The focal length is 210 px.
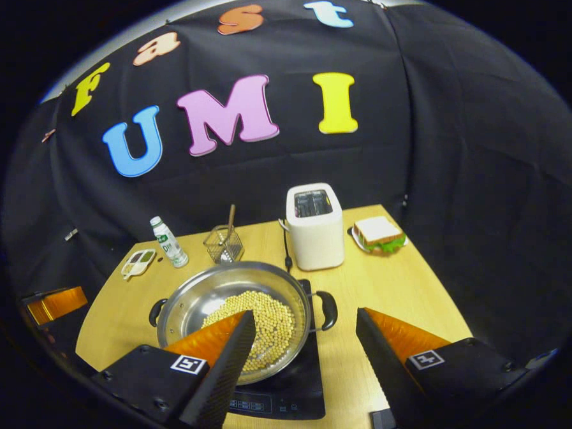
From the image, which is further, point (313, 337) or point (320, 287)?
point (320, 287)

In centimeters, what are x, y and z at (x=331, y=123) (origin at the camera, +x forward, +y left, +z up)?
(72.1, -17.3, 41.1)

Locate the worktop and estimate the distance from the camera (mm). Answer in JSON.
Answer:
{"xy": [391, 289], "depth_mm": 380}

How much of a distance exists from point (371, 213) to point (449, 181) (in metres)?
0.423

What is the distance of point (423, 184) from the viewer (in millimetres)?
790

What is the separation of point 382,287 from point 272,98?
0.780m

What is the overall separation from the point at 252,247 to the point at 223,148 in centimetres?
44.6

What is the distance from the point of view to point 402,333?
0.086m

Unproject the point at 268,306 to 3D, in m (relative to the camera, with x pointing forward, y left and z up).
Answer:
(0.350, 0.037, -0.197)

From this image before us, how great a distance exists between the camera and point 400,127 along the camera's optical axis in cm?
73.3

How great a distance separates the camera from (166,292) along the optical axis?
1.748 feet

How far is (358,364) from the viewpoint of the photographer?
0.246 meters

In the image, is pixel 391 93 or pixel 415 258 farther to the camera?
pixel 391 93

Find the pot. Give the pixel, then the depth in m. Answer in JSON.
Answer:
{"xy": [199, 299], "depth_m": 0.375}

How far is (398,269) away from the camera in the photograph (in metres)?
0.421

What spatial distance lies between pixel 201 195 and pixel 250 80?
1.898 ft

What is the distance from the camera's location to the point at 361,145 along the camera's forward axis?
772mm

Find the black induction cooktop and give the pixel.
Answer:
(302, 389)

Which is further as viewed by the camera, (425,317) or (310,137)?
(310,137)

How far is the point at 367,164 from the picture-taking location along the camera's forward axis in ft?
2.684
